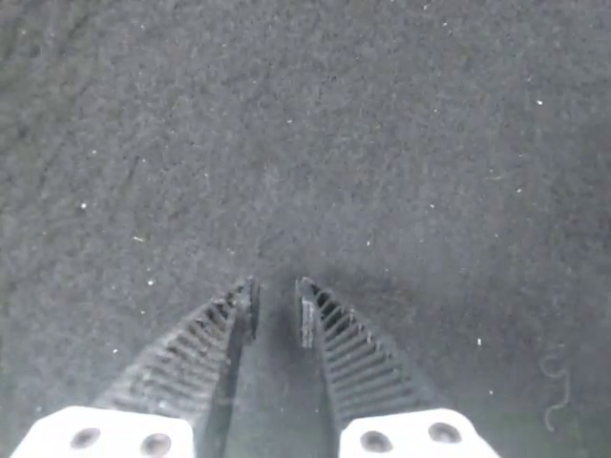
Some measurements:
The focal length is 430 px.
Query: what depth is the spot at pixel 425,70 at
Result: roughly 5.7 in
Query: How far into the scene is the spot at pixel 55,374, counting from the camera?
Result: roughly 5.4 in
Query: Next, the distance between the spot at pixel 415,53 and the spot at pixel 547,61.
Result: roughly 1.7 in
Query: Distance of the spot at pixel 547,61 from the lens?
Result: roughly 5.7 in
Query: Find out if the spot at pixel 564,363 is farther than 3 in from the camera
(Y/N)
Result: Y
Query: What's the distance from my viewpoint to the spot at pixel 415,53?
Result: roughly 5.7 in
